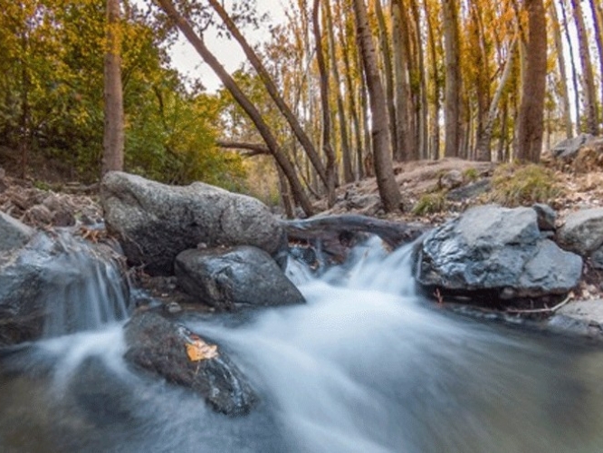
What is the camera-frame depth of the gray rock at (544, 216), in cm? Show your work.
Edges: (544, 203), (544, 230)
Physical size across the view ≈ 31.2 cm
Size in the image = 230 - 203 = 27 px
Focal length ≈ 430 px
Distance from the camera = focal length * physical size / size in the image = 430 * 31.2 / 27 = 496.9 cm
